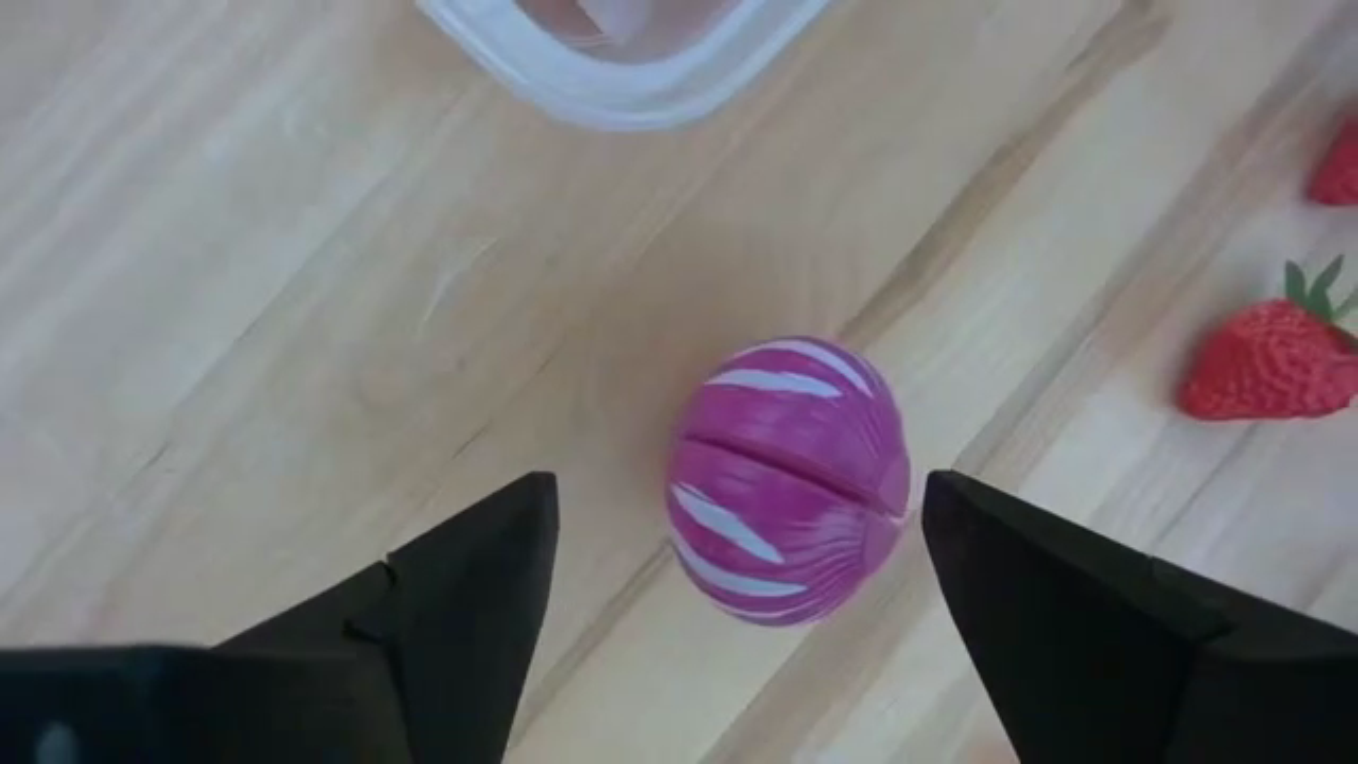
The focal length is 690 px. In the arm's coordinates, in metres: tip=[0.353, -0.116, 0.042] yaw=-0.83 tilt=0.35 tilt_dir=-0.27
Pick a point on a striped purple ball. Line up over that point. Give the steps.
Striped purple ball: at (790, 478)
Where the gripper would land: (743, 504)
Error right in the picture ~ 0.008 m
Error up in the picture ~ 0.004 m
Picture right, in the arm's axes = (cos(yaw), sin(yaw)) = (cos(-0.83), sin(-0.83)) = (0.675, -0.738)
Picture up, in the arm's axes = (-sin(yaw), cos(yaw)) = (0.738, 0.675)
Move = error right * picture right + error up * picture up = 0.008 * (0.675, -0.738) + 0.004 * (0.738, 0.675) = (0.008, -0.003) m
New position = tip + move = (0.353, -0.116) + (0.008, -0.003) = (0.361, -0.119) m
Distance to move = sqrt(0.008**2 + (-0.003)**2) = 0.009 m
Lined up before the move (within 0.02 m)? 0.009 < 0.02, so yes
